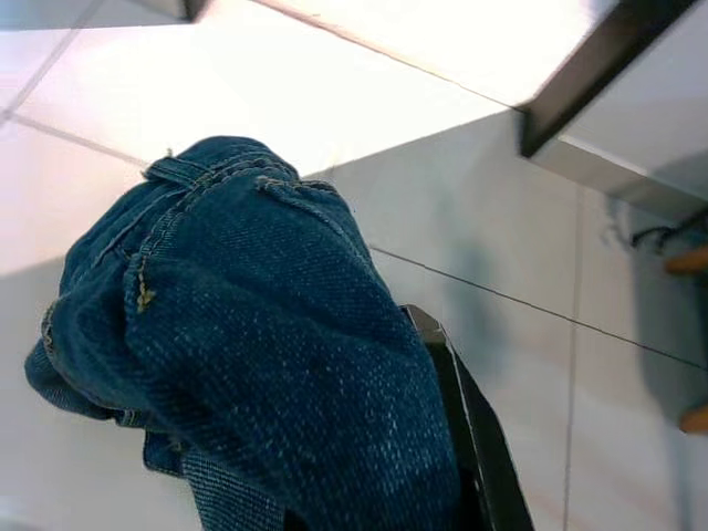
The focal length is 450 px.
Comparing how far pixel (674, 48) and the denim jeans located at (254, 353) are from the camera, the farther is pixel (674, 48).
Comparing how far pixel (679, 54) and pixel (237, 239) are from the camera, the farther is pixel (679, 54).
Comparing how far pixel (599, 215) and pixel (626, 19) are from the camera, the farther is pixel (599, 215).
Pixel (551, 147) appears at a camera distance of 991 millimeters.
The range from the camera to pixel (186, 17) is 942 millimeters.
